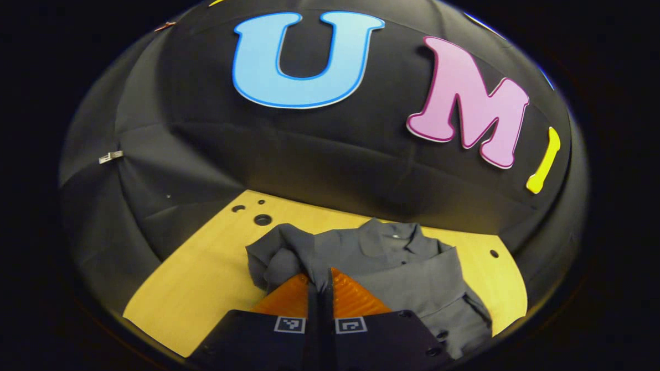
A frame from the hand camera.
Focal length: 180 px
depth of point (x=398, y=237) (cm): 47.2
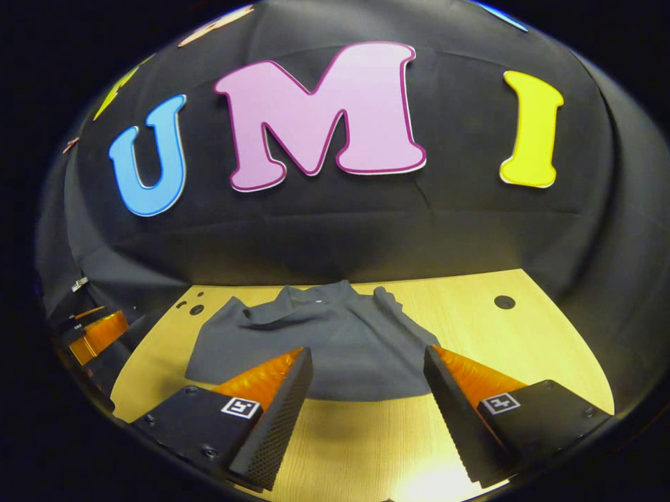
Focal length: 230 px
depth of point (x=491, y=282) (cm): 49.9
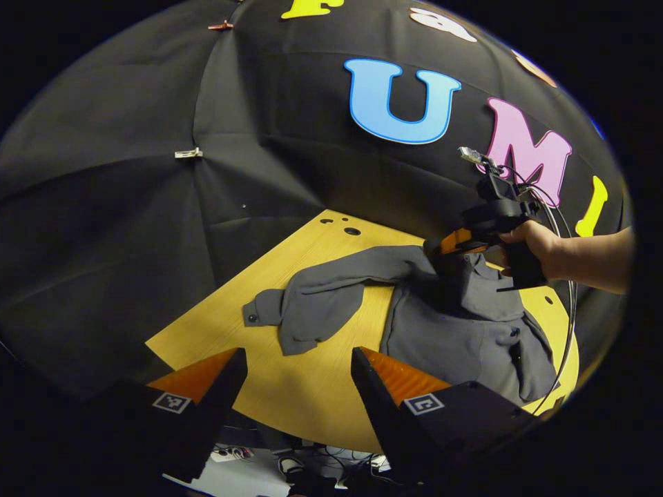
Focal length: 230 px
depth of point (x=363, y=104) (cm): 51.0
